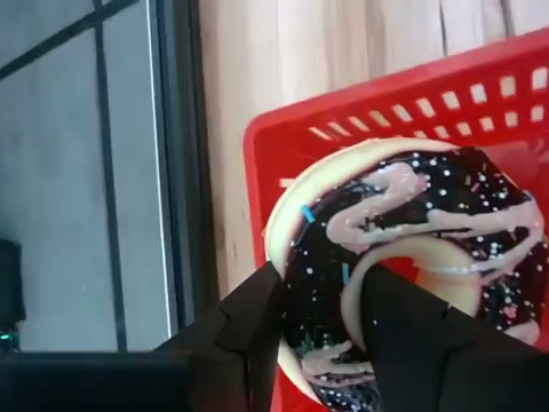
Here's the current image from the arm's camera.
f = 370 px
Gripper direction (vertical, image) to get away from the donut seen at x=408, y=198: down.
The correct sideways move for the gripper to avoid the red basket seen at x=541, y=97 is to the left.
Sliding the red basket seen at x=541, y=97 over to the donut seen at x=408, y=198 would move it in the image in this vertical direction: down.
